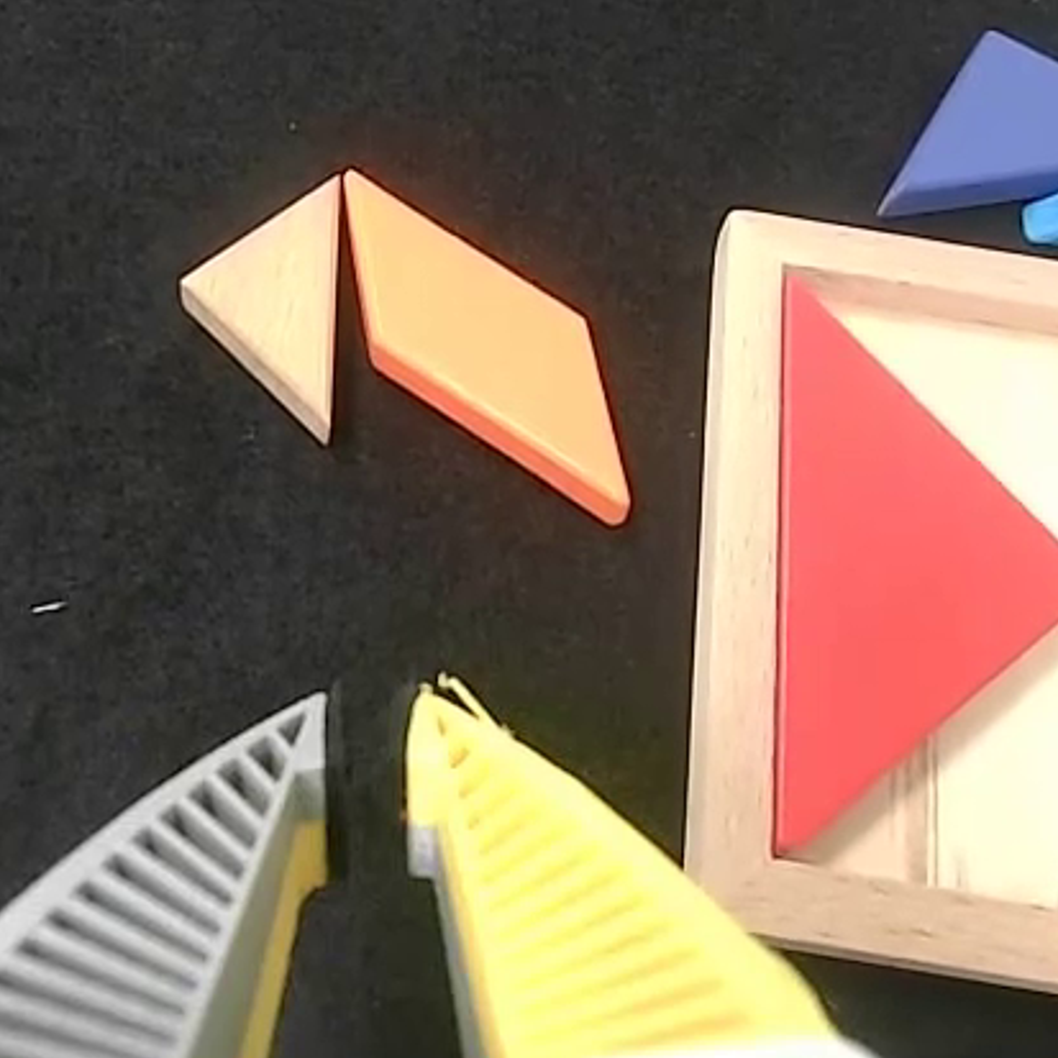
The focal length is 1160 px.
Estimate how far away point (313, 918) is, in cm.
15.8
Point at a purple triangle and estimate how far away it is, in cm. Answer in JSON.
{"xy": [1031, 124], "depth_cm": 20.9}
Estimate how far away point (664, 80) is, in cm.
21.9
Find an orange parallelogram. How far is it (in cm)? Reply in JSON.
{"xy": [480, 339], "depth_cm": 18.5}
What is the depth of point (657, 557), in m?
0.18
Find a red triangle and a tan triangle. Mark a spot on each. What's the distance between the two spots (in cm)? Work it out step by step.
Red triangle: pixel (903, 577), depth ≈ 17.6 cm
Tan triangle: pixel (280, 303), depth ≈ 18.9 cm
Difference in the image plane ≈ 10.5 cm
Depth difference = 18.9 - 17.6 = 1.3 cm
Straight-line distance = √(difference in the image plane² + depth difference²) = √(10.5² + 1.3²) = 10.6 cm
